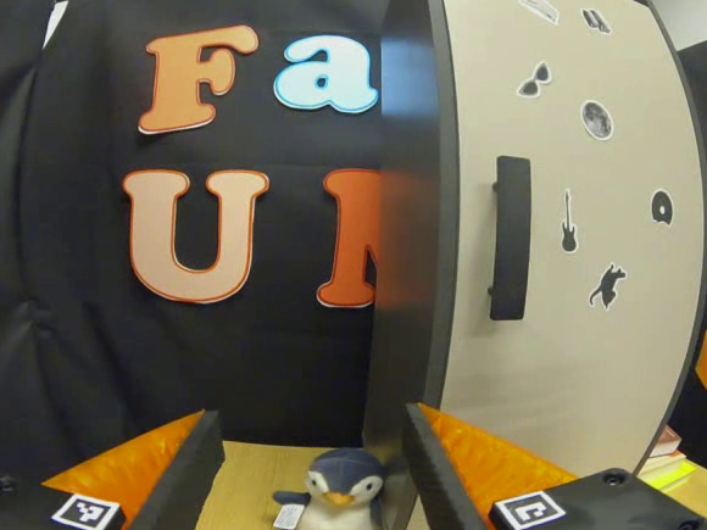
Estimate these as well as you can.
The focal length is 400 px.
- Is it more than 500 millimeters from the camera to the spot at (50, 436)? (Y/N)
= Y.
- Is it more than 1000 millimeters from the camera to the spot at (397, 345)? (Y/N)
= N.
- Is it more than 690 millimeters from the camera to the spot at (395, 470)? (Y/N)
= N.
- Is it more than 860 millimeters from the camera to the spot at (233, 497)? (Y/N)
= N.
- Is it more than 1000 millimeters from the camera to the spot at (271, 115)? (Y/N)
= N.
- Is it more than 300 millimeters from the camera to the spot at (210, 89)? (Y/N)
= Y.
